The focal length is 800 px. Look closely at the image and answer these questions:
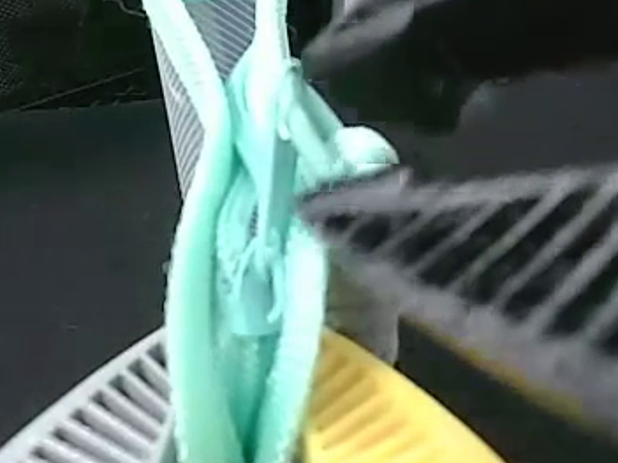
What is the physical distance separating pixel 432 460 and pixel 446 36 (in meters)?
0.049

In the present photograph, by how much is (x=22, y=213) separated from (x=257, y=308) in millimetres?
335

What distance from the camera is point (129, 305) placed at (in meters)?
0.363

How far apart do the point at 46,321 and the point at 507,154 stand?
0.257 metres

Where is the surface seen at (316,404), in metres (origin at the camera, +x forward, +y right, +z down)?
(0.104, 0.001, 0.022)

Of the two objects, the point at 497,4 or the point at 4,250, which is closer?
the point at 497,4

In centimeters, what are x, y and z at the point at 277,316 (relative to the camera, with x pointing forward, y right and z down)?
(10.4, -0.4, 1.1)

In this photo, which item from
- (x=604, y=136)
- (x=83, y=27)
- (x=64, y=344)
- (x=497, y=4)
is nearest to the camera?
(x=497, y=4)

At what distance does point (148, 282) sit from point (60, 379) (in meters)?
0.062

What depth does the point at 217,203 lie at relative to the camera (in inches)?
4.26

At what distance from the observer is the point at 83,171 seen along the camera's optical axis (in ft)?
1.417

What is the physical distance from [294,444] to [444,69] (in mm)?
50

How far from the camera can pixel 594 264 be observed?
0.065m

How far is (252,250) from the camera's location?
0.343 ft

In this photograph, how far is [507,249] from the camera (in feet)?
0.243

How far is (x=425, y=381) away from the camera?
1.091ft

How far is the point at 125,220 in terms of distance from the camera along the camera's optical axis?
1.322ft

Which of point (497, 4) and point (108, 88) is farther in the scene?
point (108, 88)

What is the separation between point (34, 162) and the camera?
0.437m

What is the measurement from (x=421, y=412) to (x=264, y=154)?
39 millimetres

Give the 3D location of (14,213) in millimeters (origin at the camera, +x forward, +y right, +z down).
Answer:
(407, -151, -9)

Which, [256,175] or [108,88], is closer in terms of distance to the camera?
[256,175]

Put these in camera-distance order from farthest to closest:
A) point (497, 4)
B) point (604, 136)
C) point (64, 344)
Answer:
point (604, 136)
point (64, 344)
point (497, 4)
